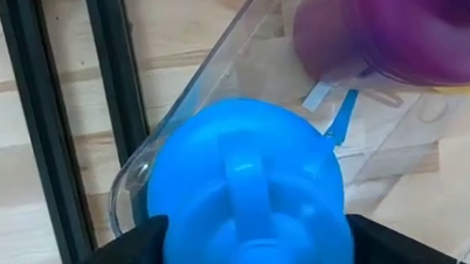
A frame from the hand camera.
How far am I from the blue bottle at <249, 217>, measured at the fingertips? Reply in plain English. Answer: Measured from the fingertips, the blue bottle at <249, 217> is 0.033 m away.
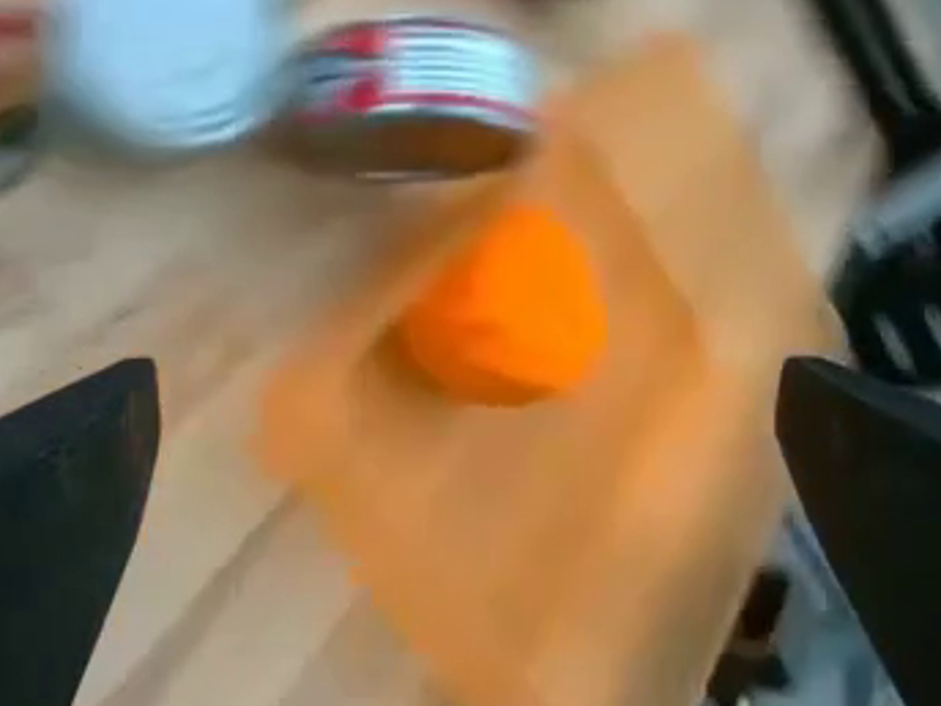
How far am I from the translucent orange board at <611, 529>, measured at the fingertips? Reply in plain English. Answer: Measured from the fingertips, the translucent orange board at <611, 529> is 0.319 m away.
